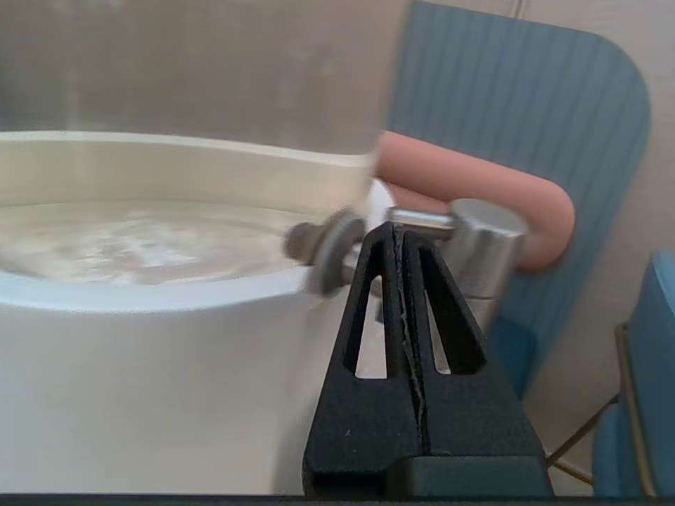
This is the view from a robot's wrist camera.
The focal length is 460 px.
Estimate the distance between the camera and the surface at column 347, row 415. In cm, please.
around 7.9 cm
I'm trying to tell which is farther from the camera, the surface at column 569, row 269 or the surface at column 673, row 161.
the surface at column 569, row 269
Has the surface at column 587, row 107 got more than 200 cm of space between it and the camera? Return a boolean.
false
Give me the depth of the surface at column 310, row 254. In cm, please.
around 15.7 cm
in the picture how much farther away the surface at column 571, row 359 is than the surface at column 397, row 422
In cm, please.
around 100.8 cm
